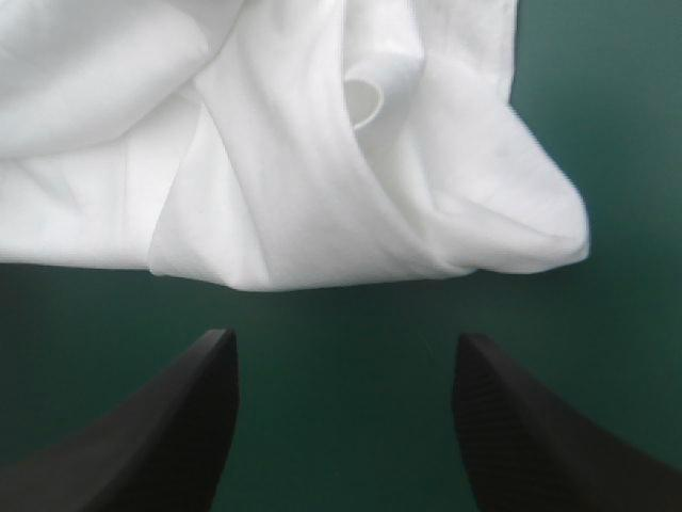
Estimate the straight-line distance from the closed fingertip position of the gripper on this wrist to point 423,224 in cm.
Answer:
5.1

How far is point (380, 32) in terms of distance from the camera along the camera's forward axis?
14.6cm

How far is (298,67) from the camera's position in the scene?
0.469 ft

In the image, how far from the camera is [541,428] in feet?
0.26

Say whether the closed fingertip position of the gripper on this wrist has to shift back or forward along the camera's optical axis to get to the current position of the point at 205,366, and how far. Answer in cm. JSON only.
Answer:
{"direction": "back", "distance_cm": 2.4}

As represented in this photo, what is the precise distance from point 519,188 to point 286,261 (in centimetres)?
7.6

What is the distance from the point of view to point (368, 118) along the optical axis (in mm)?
136

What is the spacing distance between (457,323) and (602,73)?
0.298ft

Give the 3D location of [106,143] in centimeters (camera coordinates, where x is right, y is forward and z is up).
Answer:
(-9.6, 21.9, 3.6)

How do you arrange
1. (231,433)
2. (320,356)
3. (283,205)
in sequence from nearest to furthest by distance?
(231,433)
(283,205)
(320,356)

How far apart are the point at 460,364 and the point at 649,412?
8.9cm

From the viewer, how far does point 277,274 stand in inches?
6.80

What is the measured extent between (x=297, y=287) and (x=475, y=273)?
0.06 meters

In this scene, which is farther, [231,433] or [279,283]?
[279,283]

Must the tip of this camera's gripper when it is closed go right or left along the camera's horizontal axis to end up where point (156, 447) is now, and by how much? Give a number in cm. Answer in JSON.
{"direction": "left", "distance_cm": 2.7}

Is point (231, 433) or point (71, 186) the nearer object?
point (231, 433)

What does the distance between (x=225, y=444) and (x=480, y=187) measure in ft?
0.34

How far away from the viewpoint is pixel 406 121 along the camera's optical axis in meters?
0.15

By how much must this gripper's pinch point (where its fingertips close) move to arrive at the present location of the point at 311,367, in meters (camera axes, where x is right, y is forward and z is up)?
(-0.013, 0.089, -0.022)

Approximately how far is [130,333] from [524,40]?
0.21 meters

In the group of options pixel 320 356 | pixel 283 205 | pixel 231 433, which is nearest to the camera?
pixel 231 433

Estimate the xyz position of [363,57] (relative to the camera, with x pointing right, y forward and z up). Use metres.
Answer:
(0.006, 0.142, 0.047)

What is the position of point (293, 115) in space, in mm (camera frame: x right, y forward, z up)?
(-13, 143, 31)

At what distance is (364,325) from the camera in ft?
0.65

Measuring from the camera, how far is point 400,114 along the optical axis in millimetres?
146

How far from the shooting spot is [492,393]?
0.10 m

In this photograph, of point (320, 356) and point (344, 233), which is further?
point (320, 356)
